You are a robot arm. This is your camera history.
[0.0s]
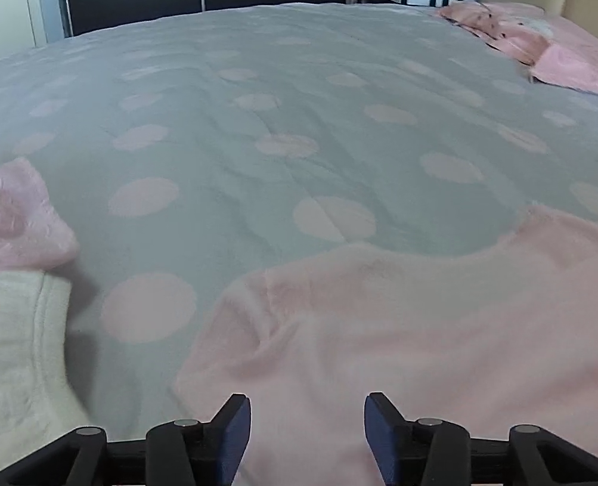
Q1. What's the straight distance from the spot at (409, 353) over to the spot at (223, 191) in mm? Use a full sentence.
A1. A string stretched from the spot at (409, 353) to the spot at (223, 191) would measure 257 mm.

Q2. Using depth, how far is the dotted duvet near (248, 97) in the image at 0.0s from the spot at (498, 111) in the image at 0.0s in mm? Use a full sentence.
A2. The spot at (498, 111) in the image at 0.0s lies at a distance from the dotted duvet near (248, 97) in the image at 0.0s of about 387 mm.

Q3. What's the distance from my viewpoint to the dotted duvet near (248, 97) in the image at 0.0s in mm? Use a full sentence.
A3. The camera sees the dotted duvet near (248, 97) in the image at 0.0s at a depth of 627 mm.

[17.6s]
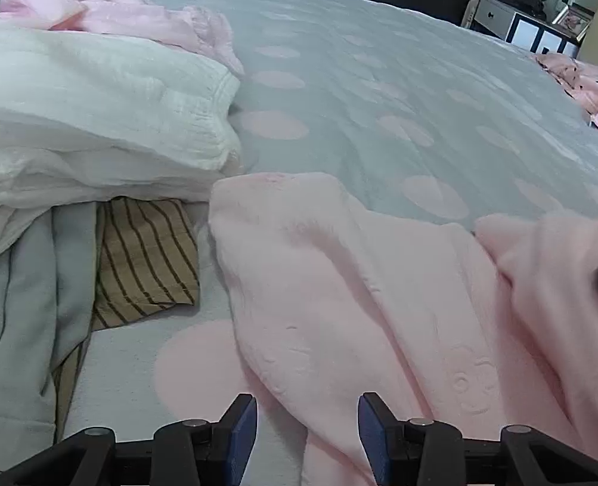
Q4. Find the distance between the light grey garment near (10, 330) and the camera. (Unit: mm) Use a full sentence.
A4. The estimated depth of the light grey garment near (10, 330) from the camera is 200 mm.

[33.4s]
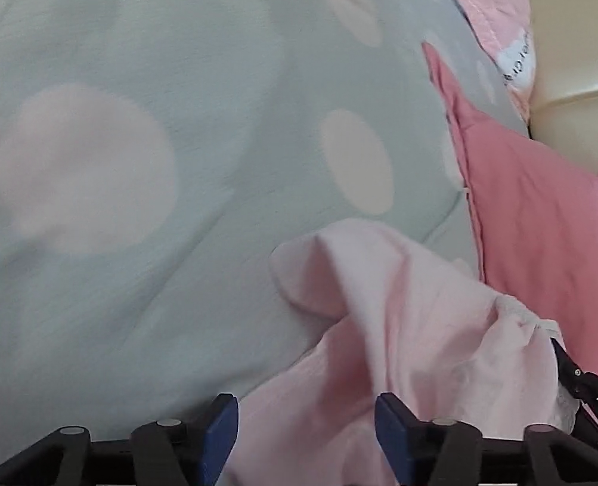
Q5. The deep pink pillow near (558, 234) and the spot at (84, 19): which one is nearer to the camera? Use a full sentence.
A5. Depth-wise, of the deep pink pillow near (558, 234) and the spot at (84, 19), the nearer is the spot at (84, 19).

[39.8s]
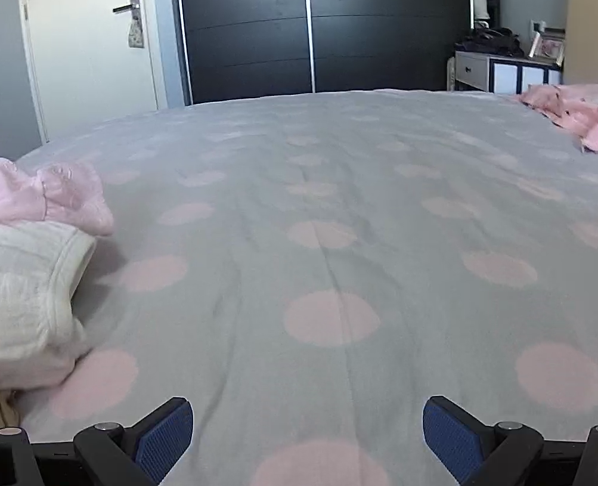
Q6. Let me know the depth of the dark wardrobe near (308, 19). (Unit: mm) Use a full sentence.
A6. The distance between the lens and the dark wardrobe near (308, 19) is 2230 mm.

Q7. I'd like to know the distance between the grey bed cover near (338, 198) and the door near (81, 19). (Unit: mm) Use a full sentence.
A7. Measured point to point, the grey bed cover near (338, 198) and the door near (81, 19) are 2371 mm apart.

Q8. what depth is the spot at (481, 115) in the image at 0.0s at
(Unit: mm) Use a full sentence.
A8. The distance between the lens and the spot at (481, 115) in the image at 0.0s is 614 mm.

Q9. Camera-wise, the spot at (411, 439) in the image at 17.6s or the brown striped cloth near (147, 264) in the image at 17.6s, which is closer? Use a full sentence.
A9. Comparing how far the spot at (411, 439) in the image at 17.6s and the brown striped cloth near (147, 264) in the image at 17.6s are from the camera, the nearer is the spot at (411, 439) in the image at 17.6s.

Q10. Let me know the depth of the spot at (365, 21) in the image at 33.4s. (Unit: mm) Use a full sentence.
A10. The spot at (365, 21) in the image at 33.4s appears at a camera distance of 324 mm.

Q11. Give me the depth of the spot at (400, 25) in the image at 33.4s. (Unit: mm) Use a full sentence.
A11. The distance between the lens and the spot at (400, 25) in the image at 33.4s is 380 mm.

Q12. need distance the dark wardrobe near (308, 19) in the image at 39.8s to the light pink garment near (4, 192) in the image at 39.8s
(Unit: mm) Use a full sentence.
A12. Going straight from the dark wardrobe near (308, 19) in the image at 39.8s to the light pink garment near (4, 192) in the image at 39.8s covers 2236 mm.

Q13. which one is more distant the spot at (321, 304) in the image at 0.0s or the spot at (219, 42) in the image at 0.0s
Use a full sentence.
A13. Of the spot at (321, 304) in the image at 0.0s and the spot at (219, 42) in the image at 0.0s, the one sitting further away is the spot at (219, 42) in the image at 0.0s.

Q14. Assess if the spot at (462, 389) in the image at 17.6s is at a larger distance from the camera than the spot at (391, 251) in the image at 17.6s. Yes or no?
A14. No.

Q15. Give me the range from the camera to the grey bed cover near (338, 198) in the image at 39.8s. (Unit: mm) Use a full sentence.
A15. The camera is separated from the grey bed cover near (338, 198) in the image at 39.8s by 579 mm.

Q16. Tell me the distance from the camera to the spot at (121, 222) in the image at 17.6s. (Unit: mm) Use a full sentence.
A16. The distance from the camera to the spot at (121, 222) in the image at 17.6s is 283 mm.

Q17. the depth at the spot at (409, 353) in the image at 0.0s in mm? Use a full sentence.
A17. The spot at (409, 353) in the image at 0.0s appears at a camera distance of 236 mm.

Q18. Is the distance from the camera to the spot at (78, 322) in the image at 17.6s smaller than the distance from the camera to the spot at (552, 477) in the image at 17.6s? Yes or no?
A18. No.

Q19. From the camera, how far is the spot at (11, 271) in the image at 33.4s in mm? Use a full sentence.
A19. Measured from the camera, the spot at (11, 271) in the image at 33.4s is 110 mm away.

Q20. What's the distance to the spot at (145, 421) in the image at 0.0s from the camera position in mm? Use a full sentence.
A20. The camera is separated from the spot at (145, 421) in the image at 0.0s by 235 mm.

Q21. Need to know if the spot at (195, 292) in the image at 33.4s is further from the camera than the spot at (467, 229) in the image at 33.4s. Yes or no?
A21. No.

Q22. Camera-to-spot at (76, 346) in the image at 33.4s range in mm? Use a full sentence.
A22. Along the camera's viewing axis, the spot at (76, 346) in the image at 33.4s is 120 mm out.

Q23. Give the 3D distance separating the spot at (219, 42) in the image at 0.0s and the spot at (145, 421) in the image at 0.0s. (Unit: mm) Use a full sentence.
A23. The direct distance between the spot at (219, 42) in the image at 0.0s and the spot at (145, 421) in the image at 0.0s works out to 870 mm.

